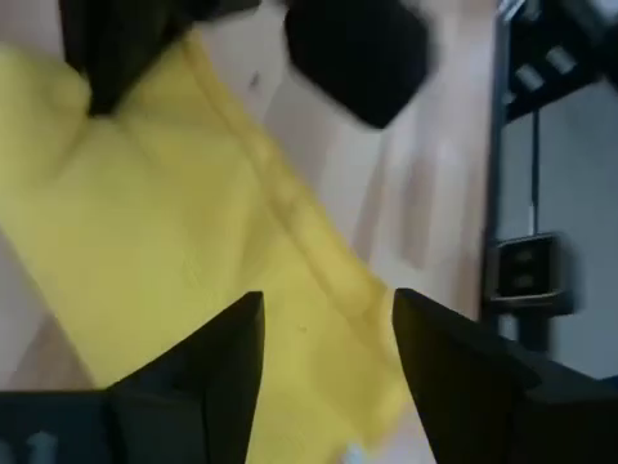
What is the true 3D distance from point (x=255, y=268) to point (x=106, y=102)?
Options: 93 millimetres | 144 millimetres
93 millimetres
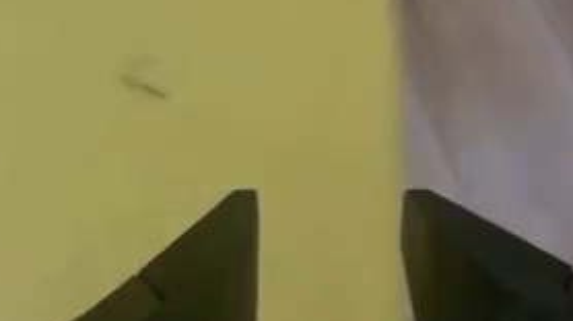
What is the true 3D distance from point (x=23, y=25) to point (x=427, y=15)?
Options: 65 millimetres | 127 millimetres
127 millimetres
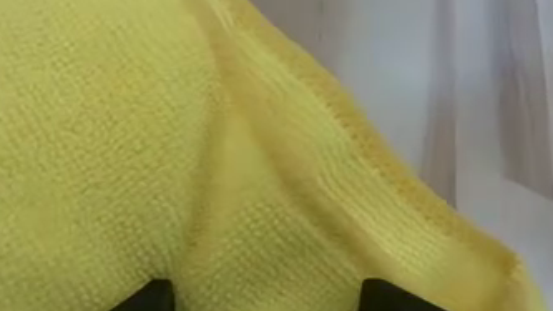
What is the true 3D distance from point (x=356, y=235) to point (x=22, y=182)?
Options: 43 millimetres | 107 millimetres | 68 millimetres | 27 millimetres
68 millimetres
